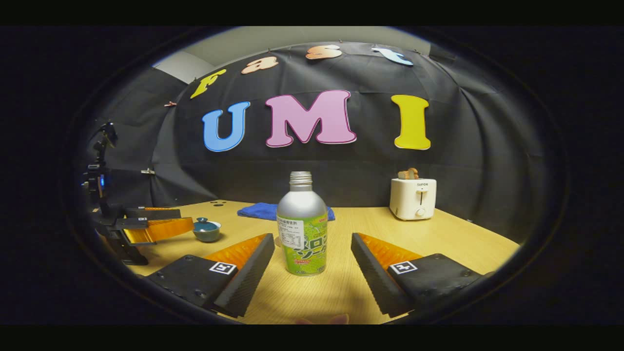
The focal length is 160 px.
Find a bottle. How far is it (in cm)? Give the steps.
Pixel: (302, 208)
Opposite edges: (277, 223), (326, 223)
Size in the image = 326 - 277 = 49 px
Actual size: about 6.0 cm
Distance = focal length * actual size / size in the image = 160 * 6.0 / 49 = 19.6 cm
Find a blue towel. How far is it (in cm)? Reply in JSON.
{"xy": [254, 212], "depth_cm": 51.9}
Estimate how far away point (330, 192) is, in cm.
63.3
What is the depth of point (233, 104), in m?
0.666
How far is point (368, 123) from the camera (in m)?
0.535
